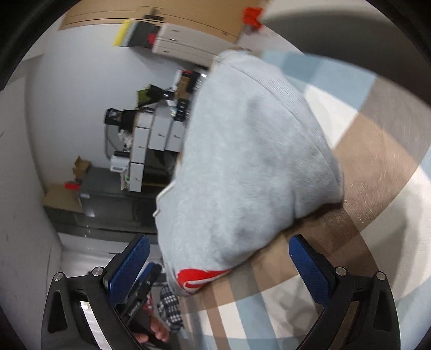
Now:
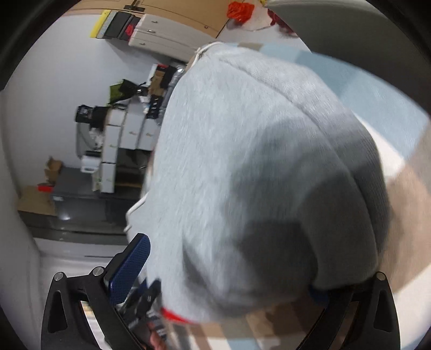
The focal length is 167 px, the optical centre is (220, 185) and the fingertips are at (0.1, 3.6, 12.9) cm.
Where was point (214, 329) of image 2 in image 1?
[224, 292]
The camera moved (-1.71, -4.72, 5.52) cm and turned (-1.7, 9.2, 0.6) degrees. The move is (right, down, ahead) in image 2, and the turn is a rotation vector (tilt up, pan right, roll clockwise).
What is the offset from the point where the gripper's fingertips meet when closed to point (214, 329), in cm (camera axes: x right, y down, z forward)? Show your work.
Match in image 1: (224, 292)
Lens distortion: too large to triangulate
Depth ≈ 18.2 cm
Right of the camera ≈ -1.0 cm
Down from the camera ≈ 21.7 cm
From the fingertips = (right, down, depth) - fingertips = (-1.0, 21.7, 18.2) - (0.1, 3.6, 12.9) = (-1.1, 18.1, 5.3) cm
Is that point where the fingertips would close? no
